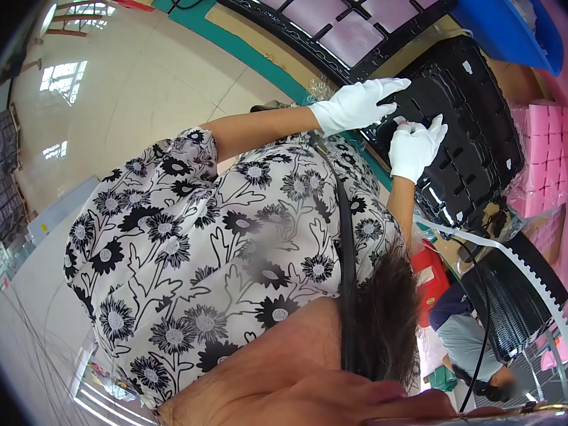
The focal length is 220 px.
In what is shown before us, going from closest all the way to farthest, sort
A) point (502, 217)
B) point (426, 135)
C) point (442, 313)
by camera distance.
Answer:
point (426, 135), point (502, 217), point (442, 313)

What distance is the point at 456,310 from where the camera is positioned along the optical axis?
0.944 metres

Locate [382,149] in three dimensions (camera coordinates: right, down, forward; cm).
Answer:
(18.2, -12.0, 36.9)

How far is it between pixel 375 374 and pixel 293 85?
48.4 centimetres

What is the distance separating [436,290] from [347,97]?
61.04 inches

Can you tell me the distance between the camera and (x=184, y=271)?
10.5 centimetres

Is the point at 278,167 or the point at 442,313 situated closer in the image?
the point at 278,167

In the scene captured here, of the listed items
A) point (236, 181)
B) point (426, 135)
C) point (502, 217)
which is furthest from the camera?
point (502, 217)

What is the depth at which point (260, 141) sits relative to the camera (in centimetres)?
31.7

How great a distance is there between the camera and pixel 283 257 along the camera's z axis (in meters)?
0.145

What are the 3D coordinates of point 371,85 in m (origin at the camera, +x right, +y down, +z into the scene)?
(0.127, -0.193, 0.269)

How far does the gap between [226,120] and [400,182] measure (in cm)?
28.0

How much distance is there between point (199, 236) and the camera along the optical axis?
0.116 metres

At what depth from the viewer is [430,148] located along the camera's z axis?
0.943 feet

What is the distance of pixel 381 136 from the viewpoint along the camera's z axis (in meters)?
0.364

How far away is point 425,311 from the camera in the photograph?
3.668 ft

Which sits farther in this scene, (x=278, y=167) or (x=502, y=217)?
(x=502, y=217)

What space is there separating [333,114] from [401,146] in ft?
0.383

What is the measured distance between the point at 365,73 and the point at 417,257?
1590 millimetres

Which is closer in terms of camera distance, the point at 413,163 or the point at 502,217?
the point at 413,163

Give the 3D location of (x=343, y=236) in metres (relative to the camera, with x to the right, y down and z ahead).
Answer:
(0.052, 0.020, 0.186)

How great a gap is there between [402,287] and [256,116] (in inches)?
10.94

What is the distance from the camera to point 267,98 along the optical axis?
114.2cm
